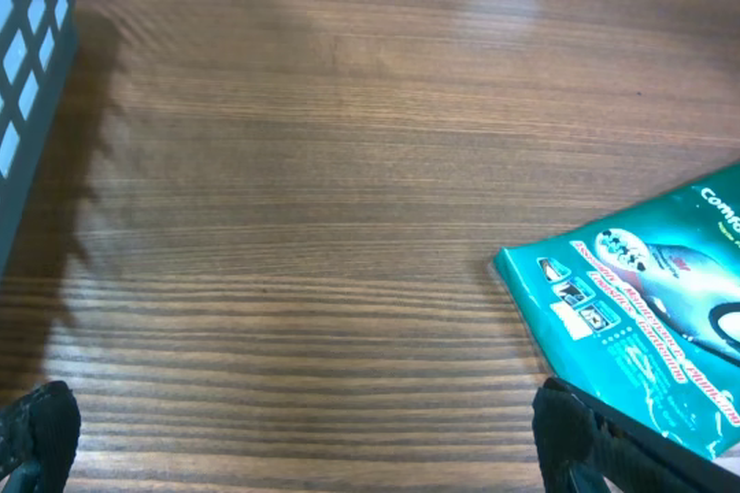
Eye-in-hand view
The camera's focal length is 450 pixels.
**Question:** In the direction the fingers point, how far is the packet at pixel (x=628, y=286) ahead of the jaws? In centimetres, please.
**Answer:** 14.8

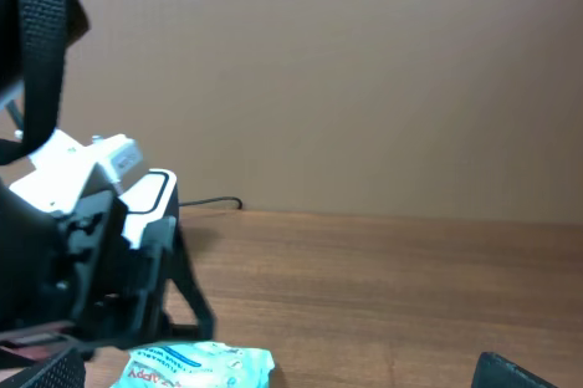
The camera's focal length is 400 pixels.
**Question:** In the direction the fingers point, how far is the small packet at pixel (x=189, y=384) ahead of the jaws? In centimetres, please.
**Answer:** 14.1

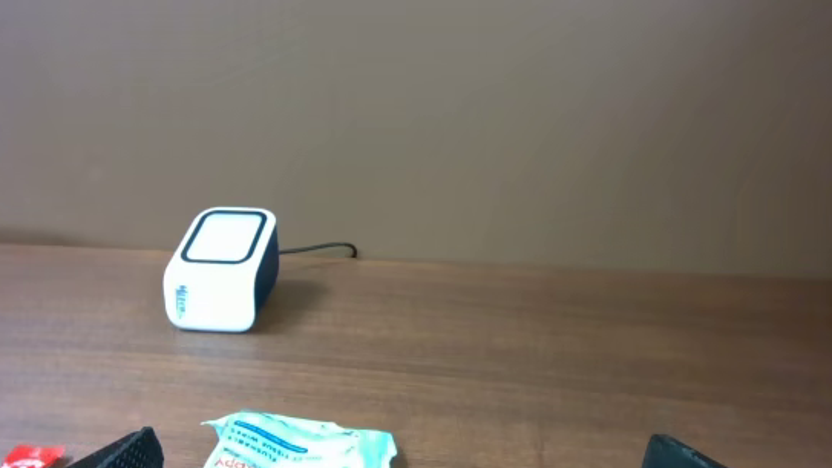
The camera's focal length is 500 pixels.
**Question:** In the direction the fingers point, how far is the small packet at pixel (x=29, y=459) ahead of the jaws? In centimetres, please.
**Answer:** 16.5

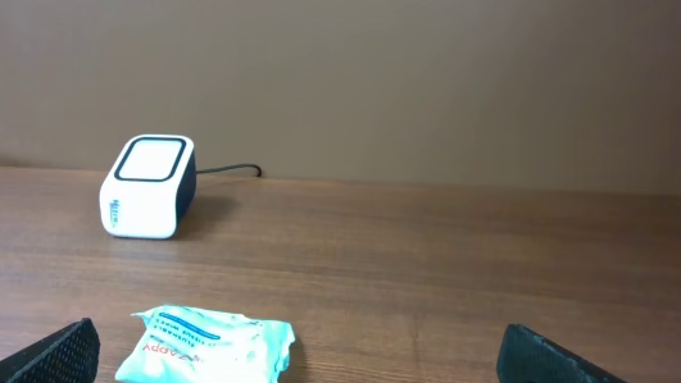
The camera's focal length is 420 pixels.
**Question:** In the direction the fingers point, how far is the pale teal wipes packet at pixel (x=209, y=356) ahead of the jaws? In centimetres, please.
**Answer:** 14.1

